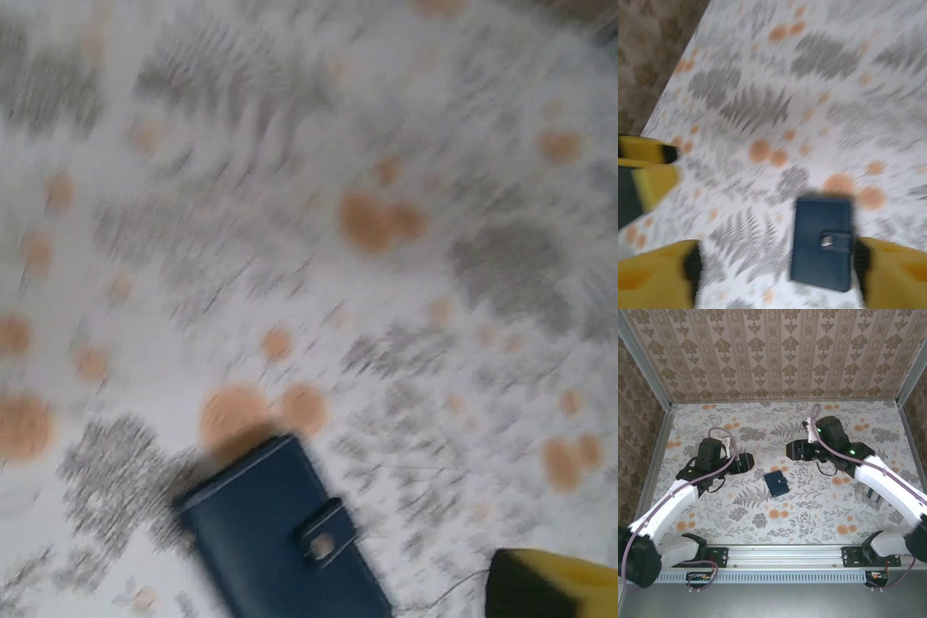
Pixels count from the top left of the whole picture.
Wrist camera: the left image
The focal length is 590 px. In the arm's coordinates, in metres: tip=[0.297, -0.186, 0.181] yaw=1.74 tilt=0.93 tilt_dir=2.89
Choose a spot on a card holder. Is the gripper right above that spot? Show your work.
Card holder: pixel (285, 567)
Where the gripper would land: (31, 588)
Offset right in the image ~ 0.108 m
Offset up in the image ~ 0.009 m
Image right, in the arm's axes = (cos(yaw), sin(yaw)) = (cos(1.74), sin(1.74)) = (-0.168, 0.986)
Image up, in the arm's axes = (-sin(yaw), cos(yaw)) = (-0.986, -0.168)
Move = offset right * image right + offset up * image up = 0.108 * (-0.168, 0.986) + 0.009 * (-0.986, -0.168) = (-0.027, 0.105) m
Goal = tip + move = (0.297, -0.186) + (-0.027, 0.105) = (0.270, -0.081) m
Length of the move = sqrt((-0.027)**2 + 0.105**2) = 0.108 m
Lined up (within 0.02 m)? 0.108 >= 0.02, so no
